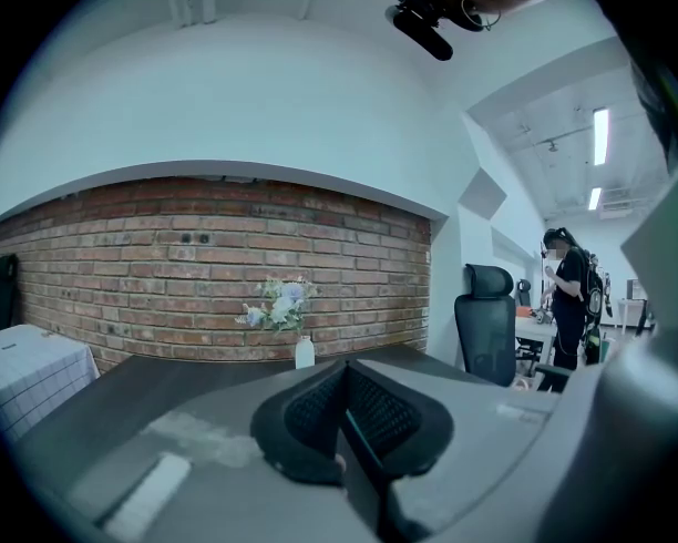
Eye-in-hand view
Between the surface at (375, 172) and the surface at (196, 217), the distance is 27 inches.
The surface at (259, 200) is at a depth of 22 inches.
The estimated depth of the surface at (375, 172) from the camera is 23 inches.
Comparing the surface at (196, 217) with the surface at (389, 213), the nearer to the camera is the surface at (196, 217).
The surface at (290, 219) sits 24 inches from the camera.
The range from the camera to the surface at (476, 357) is 21 inches.
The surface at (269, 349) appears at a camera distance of 22 inches.
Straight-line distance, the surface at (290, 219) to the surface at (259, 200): 5 inches.
